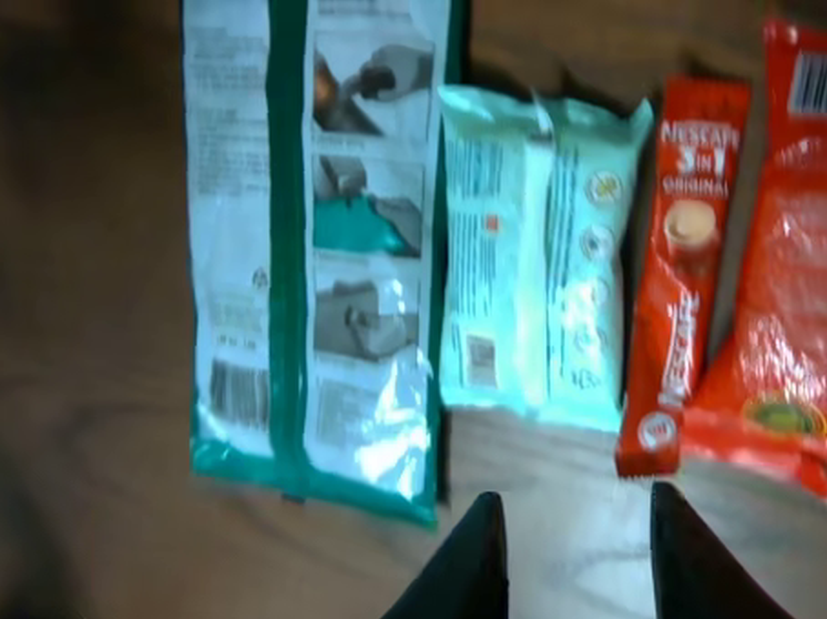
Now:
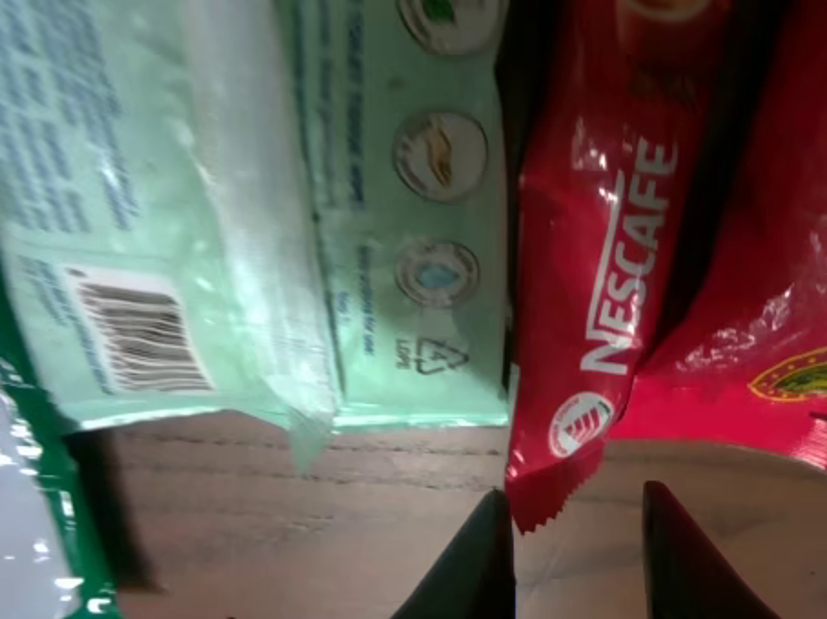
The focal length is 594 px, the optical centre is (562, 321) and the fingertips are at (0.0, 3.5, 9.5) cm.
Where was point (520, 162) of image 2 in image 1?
[632, 302]
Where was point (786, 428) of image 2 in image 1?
[778, 457]
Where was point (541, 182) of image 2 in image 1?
[642, 311]
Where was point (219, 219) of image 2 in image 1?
[516, 312]
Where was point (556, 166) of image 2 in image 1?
[642, 299]
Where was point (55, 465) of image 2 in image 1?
[433, 420]
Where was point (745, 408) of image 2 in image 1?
[748, 436]
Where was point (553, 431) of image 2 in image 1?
[640, 429]
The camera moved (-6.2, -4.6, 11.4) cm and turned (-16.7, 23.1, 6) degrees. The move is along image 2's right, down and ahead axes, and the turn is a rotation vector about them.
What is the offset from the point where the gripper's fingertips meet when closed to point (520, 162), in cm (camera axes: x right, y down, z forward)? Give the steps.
Match in image 1: (632, 302)
Lens distortion: small
Without the rotation = (632, 302) rotated by (16.7, -23.1, -6) degrees = (370, 121)
Shift in x = 370 - 520 = -150 px
Pixels from centre = 370 - 562 = -192 px
Depth = (focal length · move right - pixels from centre · move ahead) / shift = (594 · (-6.2) - (-192) · 11.4) / (-150) = (-3682.8 - (-2188.8)) / (-150) = -1494 / (-150) = 10.0 cm
Right of the camera = (x - centre x) · depth / focal length = (520 - 562) · 10.0 / 594 = -0.7 cm
Down from the camera = (y - centre y) · depth / focal length = (162 - 321) · 10.0 / 594 = -2.7 cm
Offset = (right, down, depth) - fingertips = (-0.7, -2.7, 10.0) - (0.0, 3.5, 9.5) = (-0.7, -6.2, 0.5) cm
Is that point where the fingertips would close? no
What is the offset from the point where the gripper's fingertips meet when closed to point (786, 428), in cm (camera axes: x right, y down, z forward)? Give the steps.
Match in image 1: (778, 457)
Lens distortion: small
Without the rotation = (778, 457) rotated by (16.7, -23.1, -6) degrees = (530, 267)
Shift in x = 530 - 786 = -256 px
Pixels from centre = 530 - 562 = -32 px
Depth = (focal length · move right - pixels from centre · move ahead) / shift = (594 · (-6.2) - (-32) · 11.4) / (-256) = (-3682.8 - (-364.8)) / (-256) = -3318 / (-256) = 13.0 cm
Right of the camera = (x - centre x) · depth / focal length = (786 - 562) · 13.0 / 594 = 4.9 cm
Down from the camera = (y - centre y) · depth / focal length = (428 - 321) · 13.0 / 594 = 2.3 cm
Offset = (right, down, depth) - fingertips = (4.9, 2.3, 13.0) - (0.0, 3.5, 9.5) = (4.9, -1.2, 3.5) cm
Is that point where the fingertips would close? no
